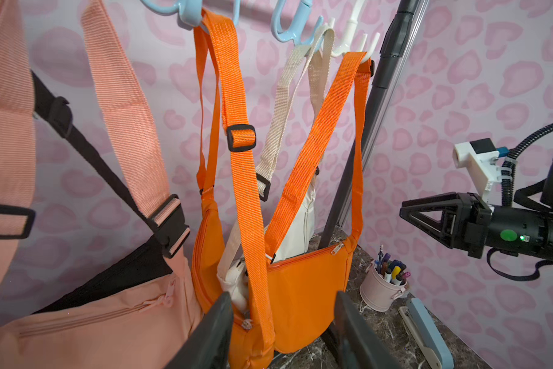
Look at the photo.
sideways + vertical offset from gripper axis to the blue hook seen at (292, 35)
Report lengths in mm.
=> The alignment correction needed for the blue hook seen at (292, 35) in the tool frame is 12 millimeters to the right and 125 millimeters up.
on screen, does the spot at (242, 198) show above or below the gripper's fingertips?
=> In the 2D image, the spot at (242, 198) is above the gripper's fingertips.
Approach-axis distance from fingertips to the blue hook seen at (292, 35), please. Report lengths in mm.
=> I'd say 234 millimeters.
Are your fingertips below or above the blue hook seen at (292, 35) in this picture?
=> The fingertips appear below the blue hook seen at (292, 35) in the picture.
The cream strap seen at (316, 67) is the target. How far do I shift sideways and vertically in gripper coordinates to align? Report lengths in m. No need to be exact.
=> The gripper should go 0.04 meters to the right and 0.09 meters up.
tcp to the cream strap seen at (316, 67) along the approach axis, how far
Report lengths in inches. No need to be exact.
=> About 9 inches, forward only.
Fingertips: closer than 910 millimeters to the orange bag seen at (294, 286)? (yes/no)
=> Yes
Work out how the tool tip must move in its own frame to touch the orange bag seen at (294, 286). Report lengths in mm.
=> The fingertips will meet the orange bag seen at (294, 286) after a gripper-frame move of 24 millimeters to the right, 297 millimeters down and 241 millimeters forward.
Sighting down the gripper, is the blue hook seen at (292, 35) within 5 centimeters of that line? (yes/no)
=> No
